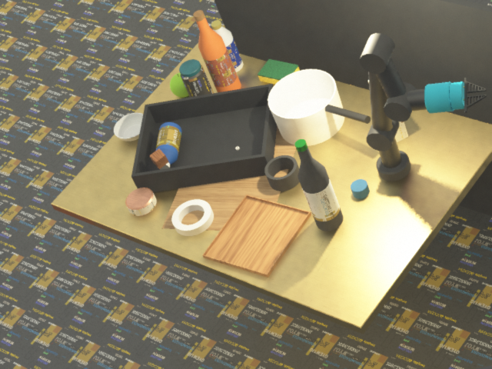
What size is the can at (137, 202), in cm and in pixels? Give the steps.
Real size ≈ 8.3 cm
Opposite edges: (127, 208), (154, 195)
Size in pixels = √((154 − 127)² + (208 − 195)²) = 30 px
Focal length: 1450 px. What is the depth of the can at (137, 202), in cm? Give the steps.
Distance = focal length × real size ÷ size in pixels = 1450 × 8.3 ÷ 30 = 401.2 cm
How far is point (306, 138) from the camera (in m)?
4.12
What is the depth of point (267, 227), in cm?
395.8
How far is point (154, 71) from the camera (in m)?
5.58
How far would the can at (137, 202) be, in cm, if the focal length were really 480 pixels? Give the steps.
Distance = focal length × real size ÷ size in pixels = 480 × 8.3 ÷ 30 = 132.8 cm
